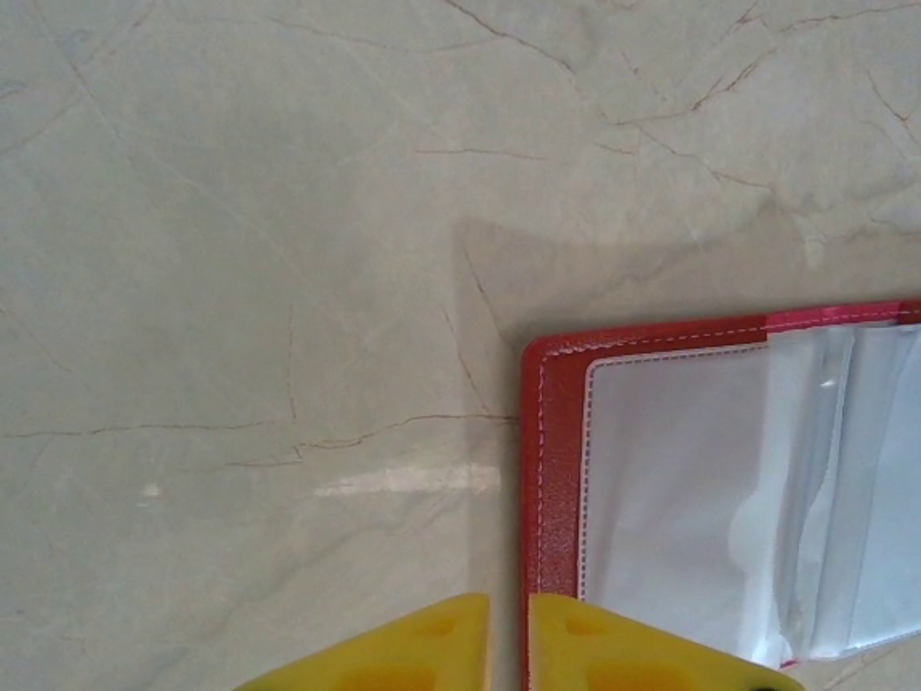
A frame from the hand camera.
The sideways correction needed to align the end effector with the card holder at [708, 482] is 4.6 centimetres to the right.
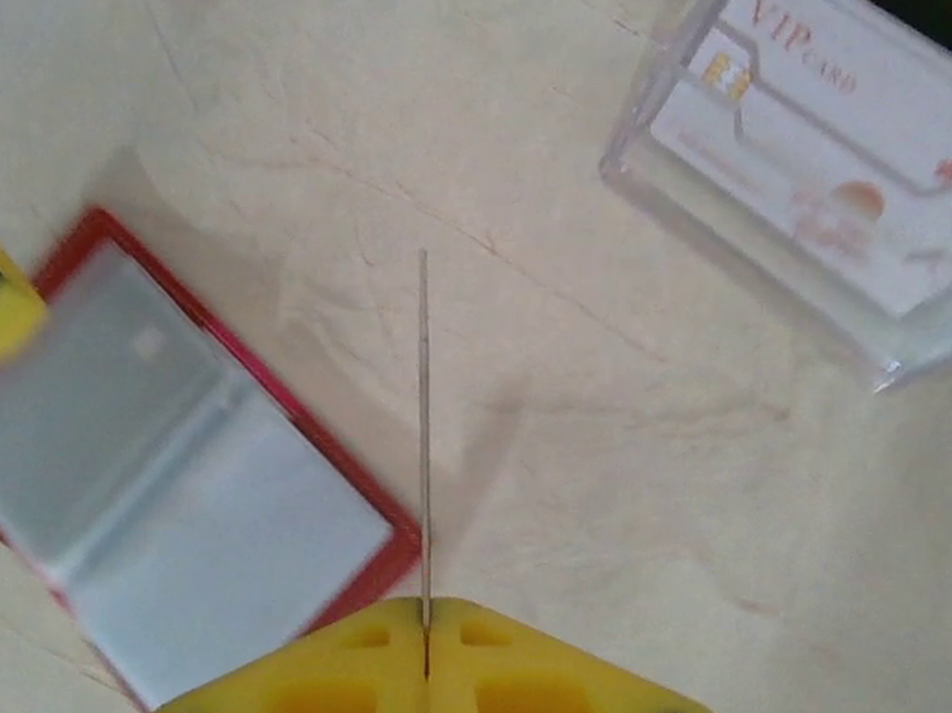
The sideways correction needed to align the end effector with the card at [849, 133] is 10.2 centimetres to the right.
